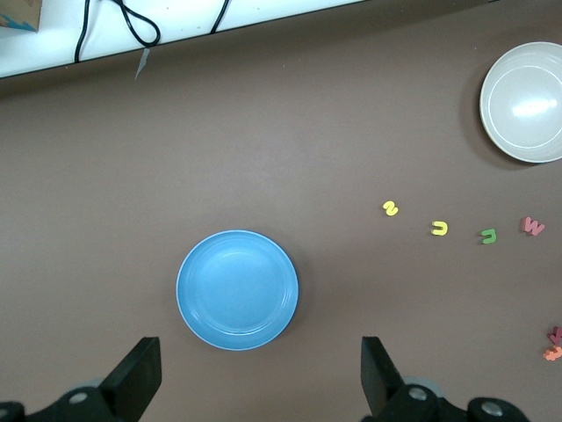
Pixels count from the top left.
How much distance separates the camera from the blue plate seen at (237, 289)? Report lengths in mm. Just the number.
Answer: 568
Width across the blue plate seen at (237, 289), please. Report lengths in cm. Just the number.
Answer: 19.8
